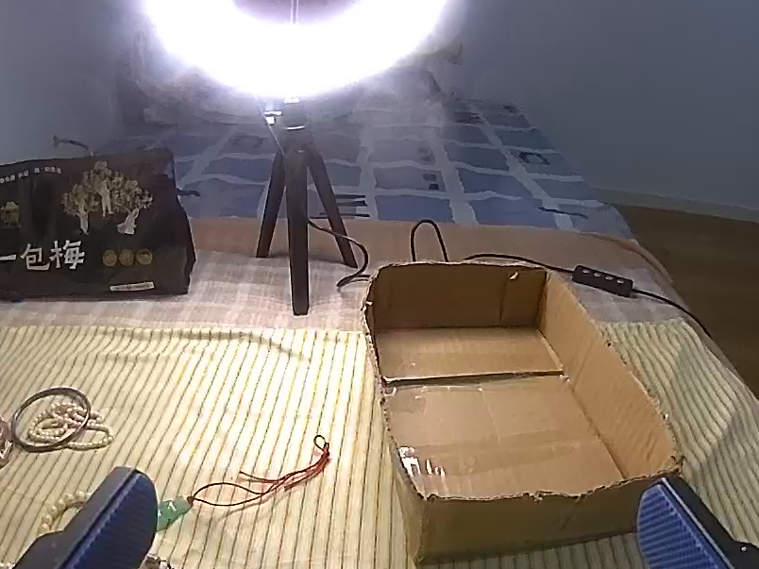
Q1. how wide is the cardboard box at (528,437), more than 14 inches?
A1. no

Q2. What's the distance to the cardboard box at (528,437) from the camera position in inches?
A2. 16.2 inches

